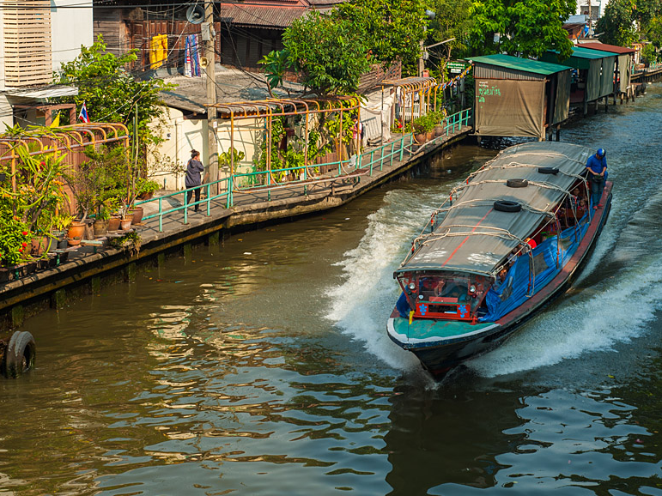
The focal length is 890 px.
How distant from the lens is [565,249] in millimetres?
21770

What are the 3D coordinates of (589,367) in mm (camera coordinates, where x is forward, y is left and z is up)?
(17112, -5006, -2321)

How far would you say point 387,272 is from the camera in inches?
902

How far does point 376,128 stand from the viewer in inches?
1503

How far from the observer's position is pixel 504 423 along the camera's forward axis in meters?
15.0

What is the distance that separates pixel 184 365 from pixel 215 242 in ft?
28.4

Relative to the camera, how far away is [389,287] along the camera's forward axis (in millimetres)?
21673

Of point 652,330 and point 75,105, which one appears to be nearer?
point 652,330

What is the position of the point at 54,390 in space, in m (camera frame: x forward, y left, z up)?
(16.17, 4.96, -2.56)

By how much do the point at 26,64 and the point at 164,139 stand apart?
4.44 m

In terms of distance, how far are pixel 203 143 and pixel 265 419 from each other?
47.6 ft

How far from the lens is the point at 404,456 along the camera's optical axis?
1406 cm

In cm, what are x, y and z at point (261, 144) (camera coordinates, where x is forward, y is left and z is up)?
(2955, 231, 344)

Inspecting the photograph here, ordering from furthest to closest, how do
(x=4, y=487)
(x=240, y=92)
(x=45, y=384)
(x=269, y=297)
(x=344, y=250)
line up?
(x=240, y=92)
(x=344, y=250)
(x=269, y=297)
(x=45, y=384)
(x=4, y=487)

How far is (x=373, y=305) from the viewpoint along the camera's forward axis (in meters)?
20.4

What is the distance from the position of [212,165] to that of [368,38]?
42.2ft

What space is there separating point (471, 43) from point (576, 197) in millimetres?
28807

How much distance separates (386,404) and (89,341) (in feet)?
21.9

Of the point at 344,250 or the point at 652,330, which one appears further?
the point at 344,250

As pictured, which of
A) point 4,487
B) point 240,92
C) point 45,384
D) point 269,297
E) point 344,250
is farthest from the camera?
point 240,92

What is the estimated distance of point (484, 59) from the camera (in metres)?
41.9

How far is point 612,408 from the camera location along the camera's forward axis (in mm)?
15473
